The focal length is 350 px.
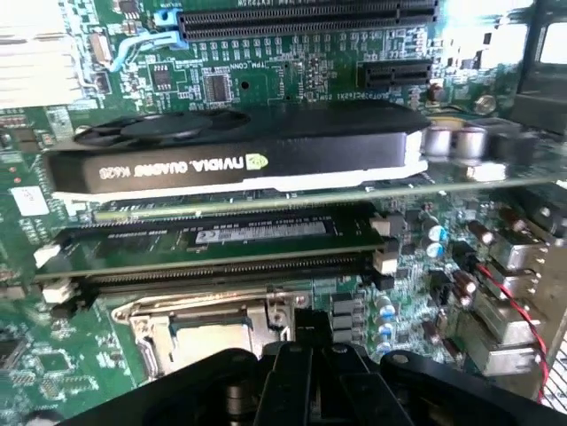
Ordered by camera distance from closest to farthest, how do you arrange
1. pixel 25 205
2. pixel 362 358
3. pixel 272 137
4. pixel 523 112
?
1. pixel 272 137
2. pixel 362 358
3. pixel 523 112
4. pixel 25 205

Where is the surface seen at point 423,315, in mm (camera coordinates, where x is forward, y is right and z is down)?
(196, 79, 56)

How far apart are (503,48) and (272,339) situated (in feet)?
0.56

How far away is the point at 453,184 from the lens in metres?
0.08

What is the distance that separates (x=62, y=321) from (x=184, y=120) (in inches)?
5.64

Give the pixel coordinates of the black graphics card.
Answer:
[240, 154]

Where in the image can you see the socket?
(208, 333)

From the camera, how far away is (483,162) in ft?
0.28

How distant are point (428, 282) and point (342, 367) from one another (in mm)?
108

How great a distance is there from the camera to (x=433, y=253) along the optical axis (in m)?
0.17

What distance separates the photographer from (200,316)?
18.0 centimetres

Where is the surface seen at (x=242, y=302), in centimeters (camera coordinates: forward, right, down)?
(17.8, -2.1, 4.3)

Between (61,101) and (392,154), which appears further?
(61,101)

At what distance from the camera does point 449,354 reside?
21.2 cm

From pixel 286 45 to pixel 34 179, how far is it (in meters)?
0.12

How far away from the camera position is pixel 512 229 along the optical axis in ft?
0.55

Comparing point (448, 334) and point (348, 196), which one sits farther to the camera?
point (448, 334)

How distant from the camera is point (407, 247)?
17.3 cm

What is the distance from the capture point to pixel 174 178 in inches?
3.04
